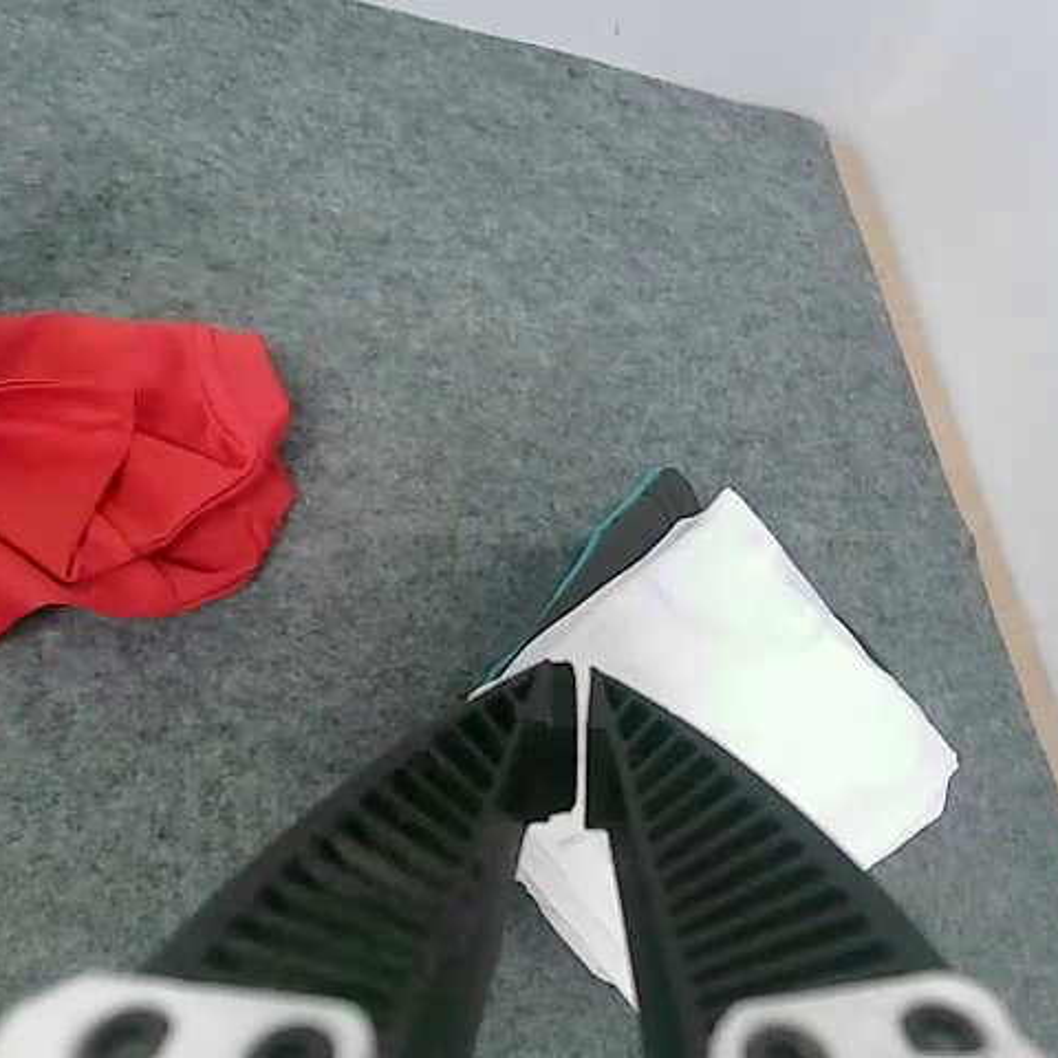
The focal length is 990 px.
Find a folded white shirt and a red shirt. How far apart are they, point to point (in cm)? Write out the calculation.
Folded white shirt: at (765, 684), depth ≈ 37.8 cm
Red shirt: at (95, 461), depth ≈ 33.7 cm
Gap across the image ≈ 24.6 cm
Depth gap = 37.8 - 33.7 = 4.1 cm
Straight-line distance = sqrt(gap across the image^2 + depth gap^2) = sqrt(24.6^2 + 4.1^2) = 24.9 cm
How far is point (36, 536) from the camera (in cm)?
32.3
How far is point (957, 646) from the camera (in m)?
0.520
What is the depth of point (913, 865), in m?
0.450
